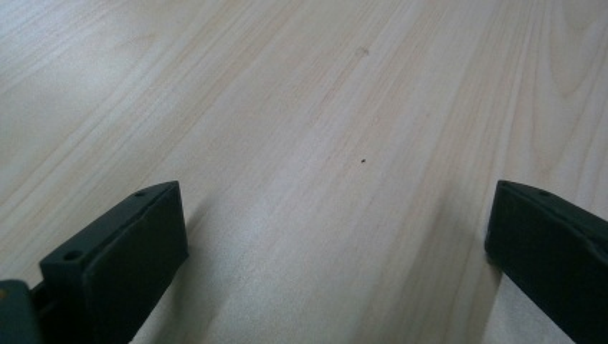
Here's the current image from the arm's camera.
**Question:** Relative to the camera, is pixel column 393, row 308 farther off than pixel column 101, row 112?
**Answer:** no

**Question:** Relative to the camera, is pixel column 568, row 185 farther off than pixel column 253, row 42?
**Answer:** no

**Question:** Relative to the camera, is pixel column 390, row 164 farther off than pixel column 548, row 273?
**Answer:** yes

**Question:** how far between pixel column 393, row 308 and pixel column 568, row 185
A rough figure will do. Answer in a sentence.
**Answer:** I get 77mm.

